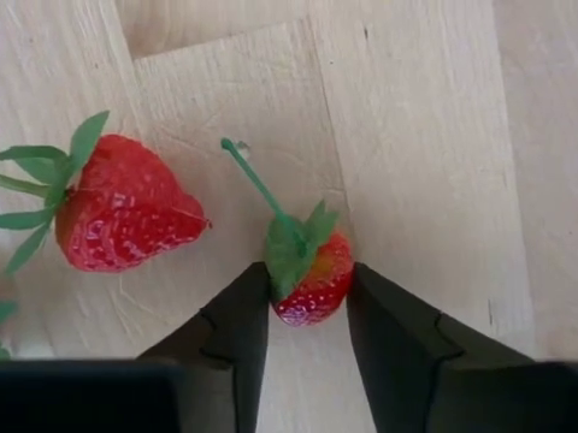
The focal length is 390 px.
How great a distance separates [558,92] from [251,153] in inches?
3.29

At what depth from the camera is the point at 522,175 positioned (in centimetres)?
11.0

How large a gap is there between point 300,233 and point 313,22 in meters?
0.055

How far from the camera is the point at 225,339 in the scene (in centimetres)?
6.4

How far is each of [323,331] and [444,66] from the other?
0.080 meters

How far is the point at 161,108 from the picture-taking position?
10.2 centimetres

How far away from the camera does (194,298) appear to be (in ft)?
0.366

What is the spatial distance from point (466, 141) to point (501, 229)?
0.027 m

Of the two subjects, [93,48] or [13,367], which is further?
[93,48]

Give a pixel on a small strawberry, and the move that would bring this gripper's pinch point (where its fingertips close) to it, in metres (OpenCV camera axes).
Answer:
(310, 276), offset (-0.001, -0.004, -0.016)

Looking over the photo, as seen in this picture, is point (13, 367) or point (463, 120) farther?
point (463, 120)

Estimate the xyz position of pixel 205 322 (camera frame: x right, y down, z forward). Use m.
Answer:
(-0.015, 0.019, 0.070)

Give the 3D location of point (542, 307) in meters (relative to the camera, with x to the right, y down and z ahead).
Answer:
(0.074, 0.027, 0.117)

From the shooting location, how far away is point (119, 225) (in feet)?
0.260

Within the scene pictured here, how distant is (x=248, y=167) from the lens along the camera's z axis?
0.106 metres

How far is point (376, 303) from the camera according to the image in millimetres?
83

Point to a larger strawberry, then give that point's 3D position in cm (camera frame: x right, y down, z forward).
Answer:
(125, 211), at (-3.4, -0.1, 7.9)

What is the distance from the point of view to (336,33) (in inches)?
3.97
